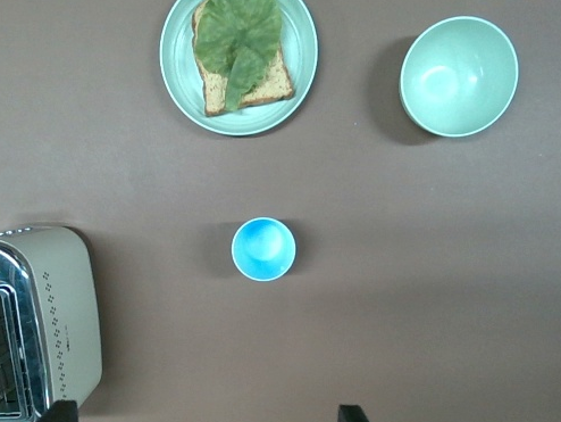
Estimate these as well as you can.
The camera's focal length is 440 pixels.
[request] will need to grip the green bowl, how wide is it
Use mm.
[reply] Approx. 135 mm.
